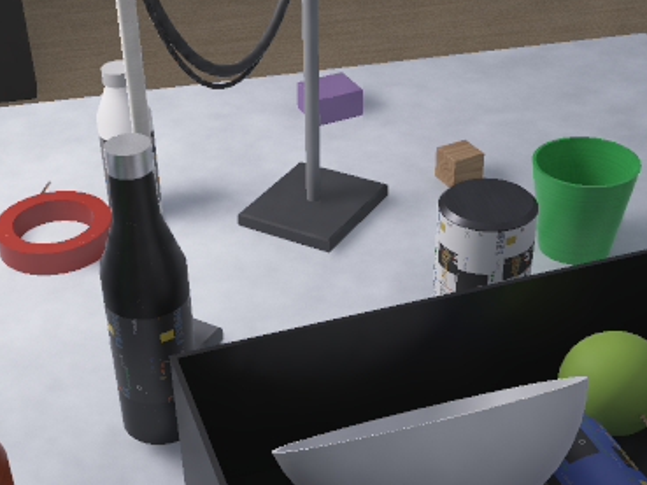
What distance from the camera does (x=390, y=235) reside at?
1022 mm

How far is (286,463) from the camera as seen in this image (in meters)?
0.612

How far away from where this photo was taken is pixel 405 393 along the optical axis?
77.2 centimetres

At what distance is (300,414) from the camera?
0.749 m

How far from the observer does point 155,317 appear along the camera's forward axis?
731 mm

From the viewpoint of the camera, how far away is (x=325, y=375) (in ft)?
2.422

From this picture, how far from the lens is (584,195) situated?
927 mm
